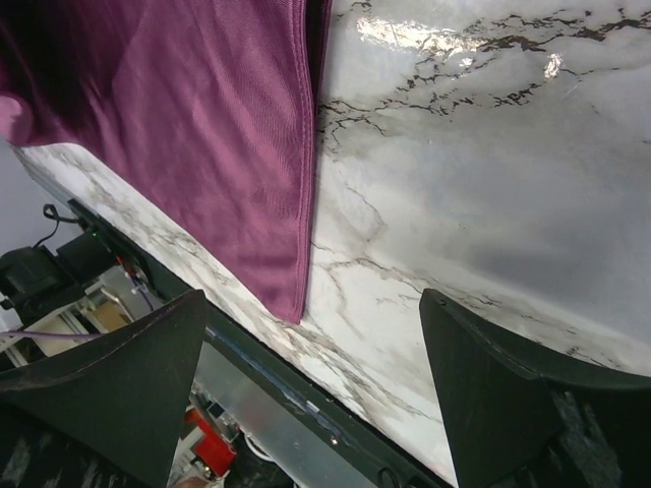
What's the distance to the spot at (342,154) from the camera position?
0.163 m
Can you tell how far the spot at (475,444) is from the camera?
0.097 m
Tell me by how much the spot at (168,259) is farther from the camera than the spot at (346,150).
0.285 m
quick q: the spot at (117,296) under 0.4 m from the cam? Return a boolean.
false
